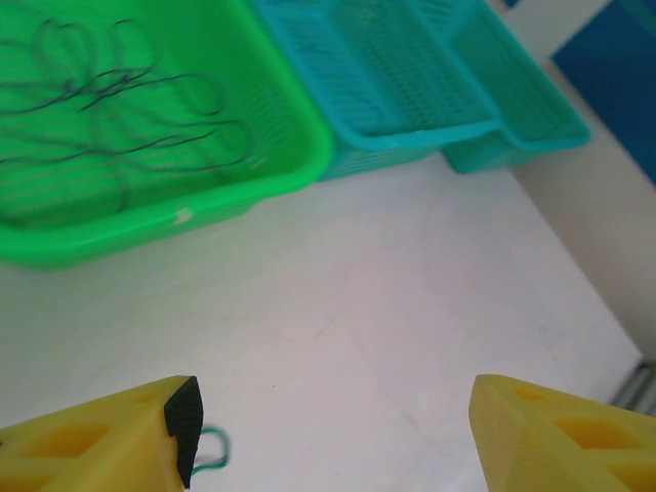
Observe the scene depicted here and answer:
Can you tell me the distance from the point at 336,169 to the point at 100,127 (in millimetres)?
209

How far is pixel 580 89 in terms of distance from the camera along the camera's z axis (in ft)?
2.06

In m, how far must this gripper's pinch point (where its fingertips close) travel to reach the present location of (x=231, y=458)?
0.21

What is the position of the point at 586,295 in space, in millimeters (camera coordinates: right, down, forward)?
(377, 73, 583)

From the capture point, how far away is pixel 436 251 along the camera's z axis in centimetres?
46.8

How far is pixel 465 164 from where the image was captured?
0.55m

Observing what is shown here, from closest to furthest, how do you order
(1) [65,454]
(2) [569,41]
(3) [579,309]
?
(1) [65,454]
(3) [579,309]
(2) [569,41]

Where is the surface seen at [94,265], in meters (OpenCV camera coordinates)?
(-0.165, 0.014, 0.282)

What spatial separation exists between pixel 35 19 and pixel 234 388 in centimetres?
36.5

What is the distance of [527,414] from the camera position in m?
0.07

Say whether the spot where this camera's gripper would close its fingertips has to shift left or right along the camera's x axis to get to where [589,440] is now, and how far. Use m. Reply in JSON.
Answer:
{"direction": "right", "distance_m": 0.045}

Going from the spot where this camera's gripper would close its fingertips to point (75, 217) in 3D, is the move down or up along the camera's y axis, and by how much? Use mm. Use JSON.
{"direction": "up", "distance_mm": 55}

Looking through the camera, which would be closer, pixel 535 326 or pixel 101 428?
pixel 101 428

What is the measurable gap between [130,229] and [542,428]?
204 millimetres

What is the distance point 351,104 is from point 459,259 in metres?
0.24

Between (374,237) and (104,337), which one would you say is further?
(374,237)

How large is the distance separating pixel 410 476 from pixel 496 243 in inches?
12.93

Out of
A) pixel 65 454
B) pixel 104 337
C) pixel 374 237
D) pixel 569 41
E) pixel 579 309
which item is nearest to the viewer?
pixel 65 454

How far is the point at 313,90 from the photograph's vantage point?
13.02 inches

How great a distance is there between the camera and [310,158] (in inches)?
12.07

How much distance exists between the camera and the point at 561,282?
0.57 meters

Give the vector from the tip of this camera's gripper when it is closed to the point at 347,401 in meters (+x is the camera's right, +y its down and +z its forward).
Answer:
(0.014, 0.091, 0.231)

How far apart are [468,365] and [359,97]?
359 millimetres

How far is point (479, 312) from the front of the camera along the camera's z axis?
0.45 metres

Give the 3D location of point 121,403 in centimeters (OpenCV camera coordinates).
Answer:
(-4.0, 3.0, 7.7)

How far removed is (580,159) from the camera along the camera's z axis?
0.65 metres

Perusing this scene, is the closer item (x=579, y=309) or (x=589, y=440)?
(x=589, y=440)
